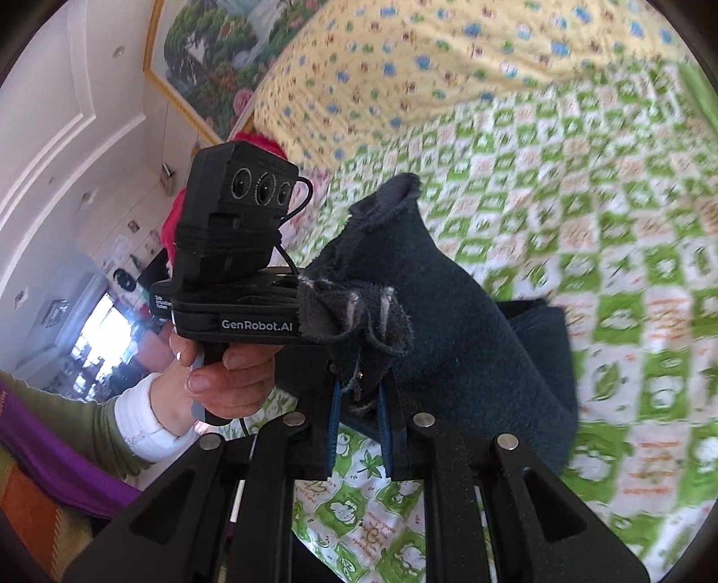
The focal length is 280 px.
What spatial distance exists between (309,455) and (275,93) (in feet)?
2.859

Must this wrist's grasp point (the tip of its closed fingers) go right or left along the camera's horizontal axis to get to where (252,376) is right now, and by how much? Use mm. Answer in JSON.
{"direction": "left", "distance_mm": 71}

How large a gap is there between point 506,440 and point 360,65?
2.167ft

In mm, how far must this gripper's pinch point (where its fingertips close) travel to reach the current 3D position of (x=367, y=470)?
126

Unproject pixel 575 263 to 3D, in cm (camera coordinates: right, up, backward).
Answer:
(18.3, 2.8, -17.6)

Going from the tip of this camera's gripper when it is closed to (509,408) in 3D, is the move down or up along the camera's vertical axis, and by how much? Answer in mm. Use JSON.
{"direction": "down", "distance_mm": 24}

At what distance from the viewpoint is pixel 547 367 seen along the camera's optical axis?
0.139 meters

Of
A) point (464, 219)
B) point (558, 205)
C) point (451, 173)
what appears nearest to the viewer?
point (558, 205)

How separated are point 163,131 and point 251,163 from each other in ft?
7.475

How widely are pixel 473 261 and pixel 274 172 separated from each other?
0.717 ft

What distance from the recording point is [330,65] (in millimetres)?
467

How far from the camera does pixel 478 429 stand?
12.5 centimetres

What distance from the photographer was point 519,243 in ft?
0.813

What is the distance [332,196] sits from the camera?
692 mm

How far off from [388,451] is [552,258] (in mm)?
224

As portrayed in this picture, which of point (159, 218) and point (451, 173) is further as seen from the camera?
point (159, 218)

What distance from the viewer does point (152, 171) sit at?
201.5 cm

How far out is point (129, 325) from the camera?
6.944ft

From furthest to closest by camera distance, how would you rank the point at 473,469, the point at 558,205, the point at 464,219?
1. the point at 464,219
2. the point at 558,205
3. the point at 473,469

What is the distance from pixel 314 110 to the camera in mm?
600

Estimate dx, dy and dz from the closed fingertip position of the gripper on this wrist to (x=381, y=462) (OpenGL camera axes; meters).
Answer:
(0.019, -0.097, -0.065)

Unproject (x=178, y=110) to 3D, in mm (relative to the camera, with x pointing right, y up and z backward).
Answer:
(-1070, 1123, -1118)

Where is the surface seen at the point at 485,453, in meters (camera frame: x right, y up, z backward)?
(0.037, -0.045, -0.064)

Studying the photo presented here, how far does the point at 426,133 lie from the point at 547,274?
0.413m

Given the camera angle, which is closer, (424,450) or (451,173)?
(424,450)

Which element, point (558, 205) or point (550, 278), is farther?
point (558, 205)

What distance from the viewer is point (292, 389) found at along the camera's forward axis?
28.8 cm
